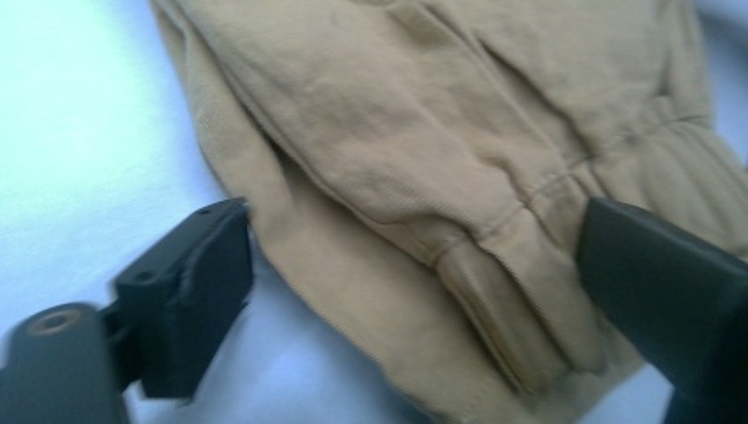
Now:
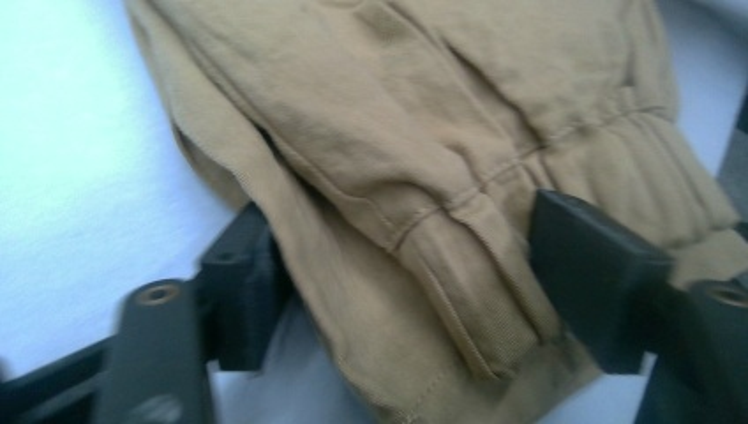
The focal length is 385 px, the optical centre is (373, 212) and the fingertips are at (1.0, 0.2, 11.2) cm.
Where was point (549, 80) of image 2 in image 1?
[598, 87]
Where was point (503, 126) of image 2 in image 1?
[550, 136]
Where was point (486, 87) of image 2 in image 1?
[531, 94]
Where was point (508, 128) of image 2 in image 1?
[556, 137]
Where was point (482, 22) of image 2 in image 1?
[526, 24]
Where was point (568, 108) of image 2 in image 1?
[618, 117]
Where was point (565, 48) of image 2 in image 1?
[612, 54]
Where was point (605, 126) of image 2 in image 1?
[648, 136]
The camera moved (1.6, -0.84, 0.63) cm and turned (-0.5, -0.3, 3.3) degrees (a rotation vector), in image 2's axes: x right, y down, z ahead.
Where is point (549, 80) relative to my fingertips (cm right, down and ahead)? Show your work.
Match in image 1: (598, 87)
Lens distortion: small
Corrected for the turn = (598, 87) rotated by (0.5, 0.3, -3.3) degrees = (594, 70)
Shift in x = 594 - 549 = 45 px
Pixels from centre = 594 - 373 = 221 px
Depth = (focal length × move right - pixels from centre × move ahead) / shift = (385 × 1.6 - 221 × 0.63) / 45 = (616 - 139.23) / 45 = 476.77 / 45 = 10.6 cm
Right of the camera = (x - centre x) × depth / focal length = (549 - 373) × 10.6 / 385 = 4.8 cm
Down from the camera = (y - centre y) × depth / focal length = (80 - 212) × 10.6 / 385 = -3.6 cm
From the fingertips = (right, down, depth) - fingertips = (4.8, -3.6, 10.6) - (1.0, 0.2, 11.2) = (3.8, -3.8, -0.6) cm
Between the fingers? no
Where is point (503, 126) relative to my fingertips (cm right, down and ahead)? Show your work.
Match in image 1: (550, 136)
Lens distortion: small
Corrected for the turn = (550, 136) rotated by (0.5, 0.3, -3.3) degrees = (548, 122)
Shift in x = 548 - 503 = 45 px
Pixels from centre = 548 - 373 = 175 px
Depth = (focal length × move right - pixels from centre × move ahead) / shift = (385 × 1.6 - 175 × 0.63) / 45 = (616 - 110.25) / 45 = 505.75 / 45 = 11.2 cm
Right of the camera = (x - centre x) × depth / focal length = (503 - 373) × 11.2 / 385 = 3.8 cm
Down from the camera = (y - centre y) × depth / focal length = (126 - 212) × 11.2 / 385 = -2.5 cm
From the fingertips = (right, down, depth) - fingertips = (3.8, -2.5, 11.2) - (1.0, 0.2, 11.2) = (2.8, -2.7, 0.0) cm
Between the fingers? no
